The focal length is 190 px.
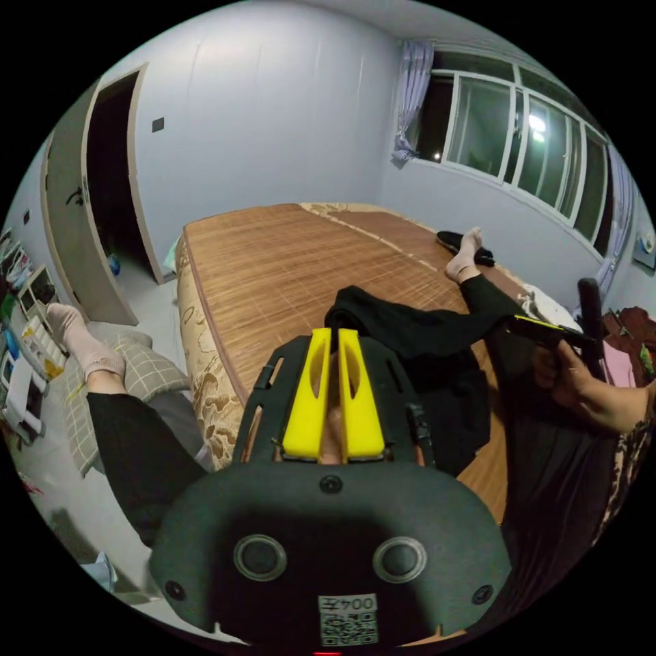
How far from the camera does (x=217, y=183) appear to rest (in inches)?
53.18

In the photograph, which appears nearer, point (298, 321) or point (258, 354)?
point (258, 354)

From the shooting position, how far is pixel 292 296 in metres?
0.549

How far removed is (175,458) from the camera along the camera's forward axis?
21.4cm

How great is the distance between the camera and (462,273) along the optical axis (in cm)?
73.5

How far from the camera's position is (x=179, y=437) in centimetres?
46.4

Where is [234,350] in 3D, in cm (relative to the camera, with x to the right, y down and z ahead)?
(-20.9, 3.6, 39.2)

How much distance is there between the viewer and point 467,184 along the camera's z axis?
156.8 cm

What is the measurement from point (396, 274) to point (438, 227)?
2.196m

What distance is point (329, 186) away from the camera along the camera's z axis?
2.110 meters

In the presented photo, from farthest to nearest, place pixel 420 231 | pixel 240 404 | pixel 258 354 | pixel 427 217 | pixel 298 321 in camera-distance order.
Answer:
pixel 427 217
pixel 420 231
pixel 298 321
pixel 258 354
pixel 240 404

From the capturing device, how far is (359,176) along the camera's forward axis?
2.228 m

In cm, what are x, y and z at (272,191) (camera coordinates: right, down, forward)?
(-63.3, -158.7, 176.5)

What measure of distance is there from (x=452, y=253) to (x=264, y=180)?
1962 mm

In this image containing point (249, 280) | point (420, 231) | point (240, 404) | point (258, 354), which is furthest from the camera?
point (420, 231)

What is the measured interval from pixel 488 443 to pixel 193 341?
2.421 feet

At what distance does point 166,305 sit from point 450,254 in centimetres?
232.2

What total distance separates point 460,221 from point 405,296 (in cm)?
227.3

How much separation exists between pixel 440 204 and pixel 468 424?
9.145 ft

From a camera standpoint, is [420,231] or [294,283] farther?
[420,231]

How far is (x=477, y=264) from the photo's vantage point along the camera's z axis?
3.470 ft

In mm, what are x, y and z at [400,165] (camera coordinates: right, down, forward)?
(1066, -2505, 2110)

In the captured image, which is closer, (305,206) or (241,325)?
(241,325)
